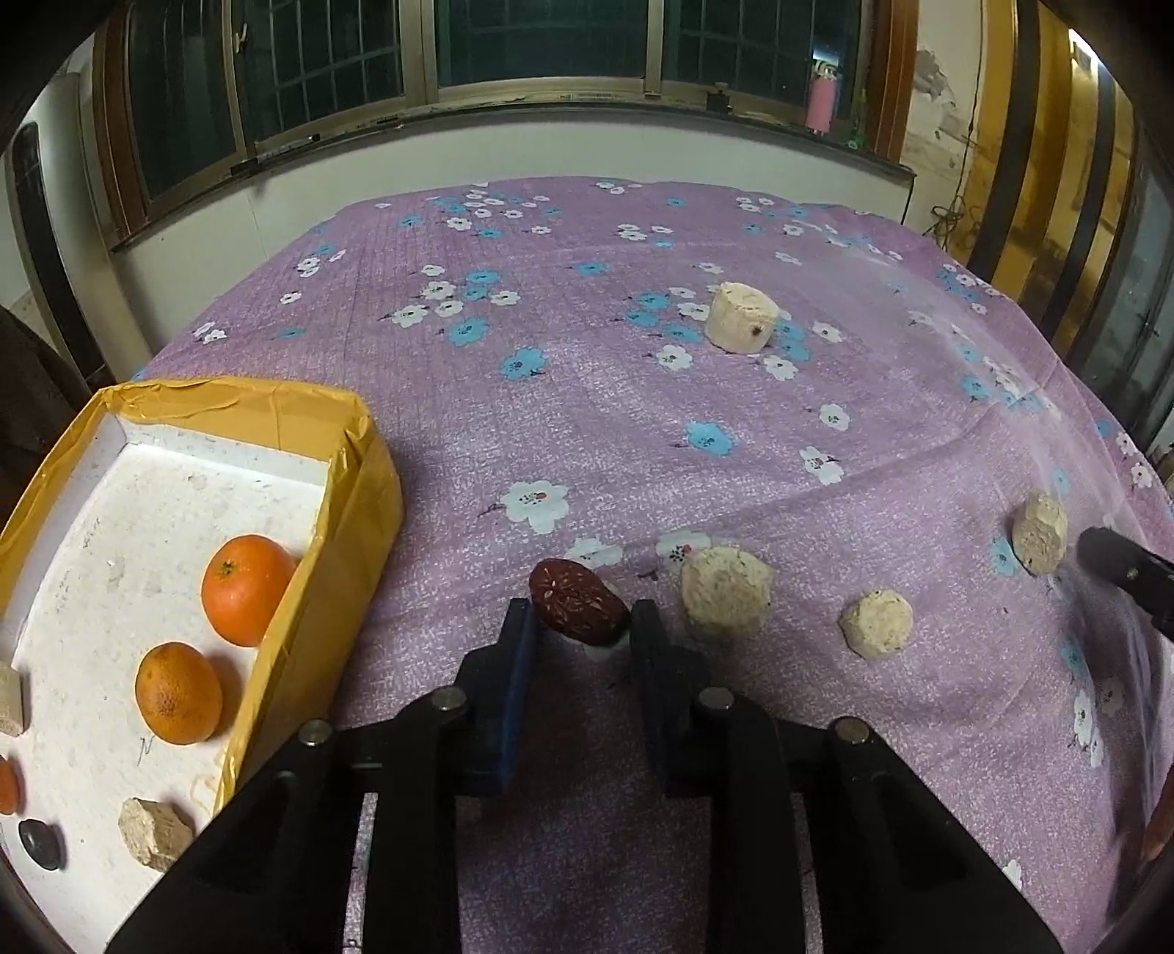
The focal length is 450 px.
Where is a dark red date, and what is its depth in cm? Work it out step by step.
Pixel: (578, 604)
Endpoints: (536, 565), (615, 643)
Size in pixels = √((615 - 536)² + (643 - 565)²) = 111 px
Actual size ≈ 3.0 cm
Depth = focal length × actual size / size in pixels = 450 × 3.0 / 111 = 12.2 cm
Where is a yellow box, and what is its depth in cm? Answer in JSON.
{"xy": [367, 500], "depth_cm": 11.7}
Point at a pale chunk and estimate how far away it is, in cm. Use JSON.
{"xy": [725, 593], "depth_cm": 11.6}
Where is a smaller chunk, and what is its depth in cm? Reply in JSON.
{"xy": [877, 624], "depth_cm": 10.8}
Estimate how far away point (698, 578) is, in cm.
12.0
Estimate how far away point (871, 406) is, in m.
0.19
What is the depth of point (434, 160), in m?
0.87
